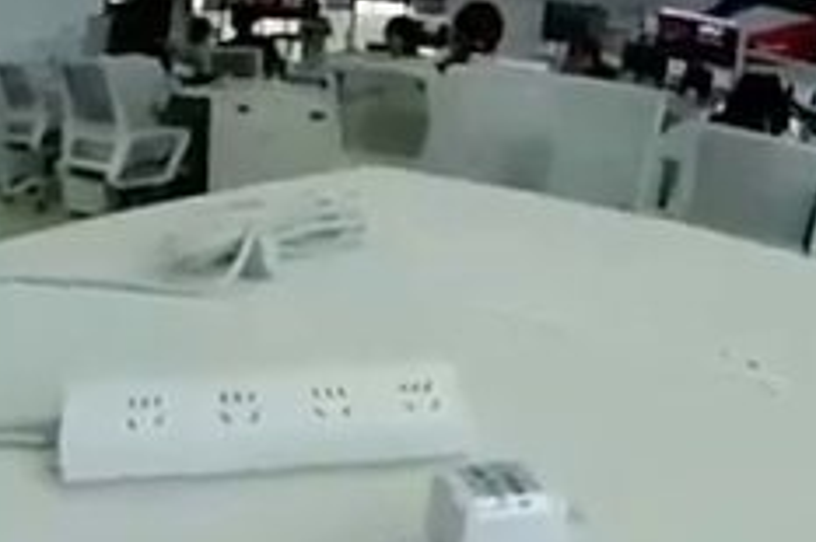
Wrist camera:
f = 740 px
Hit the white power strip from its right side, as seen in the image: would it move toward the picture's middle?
no
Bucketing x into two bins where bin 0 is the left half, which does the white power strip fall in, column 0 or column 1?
column 0
